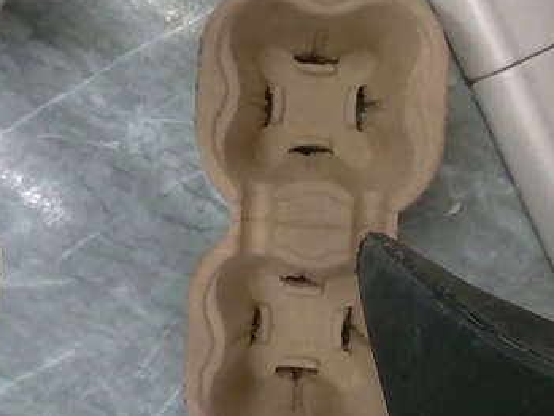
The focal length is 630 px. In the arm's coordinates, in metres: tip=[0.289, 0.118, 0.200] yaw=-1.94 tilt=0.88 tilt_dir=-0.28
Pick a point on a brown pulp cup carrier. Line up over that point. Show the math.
Brown pulp cup carrier: pixel (321, 91)
Where the gripper would land: (222, 210)
Gap right in the image ≈ 0.045 m
Gap up in the image ≈ 0.056 m
Image right, in the arm's axes = (cos(yaw), sin(yaw)) = (cos(-1.94), sin(-1.94)) = (-0.361, -0.933)
Image up, in the arm's axes = (-sin(yaw), cos(yaw)) = (0.933, -0.361)
Move = gap right × image right + gap up × image up = 0.045 × (-0.361, -0.933) + 0.056 × (0.933, -0.361) = (0.036, -0.062) m
New position = tip + move = (0.289, 0.118) + (0.036, -0.062) = (0.325, 0.056) m
Length of the move = √(0.036² + (-0.062)²) = 0.072 m
Lined up already (within 0.02 m)? 0.072 ≥ 0.02, so no
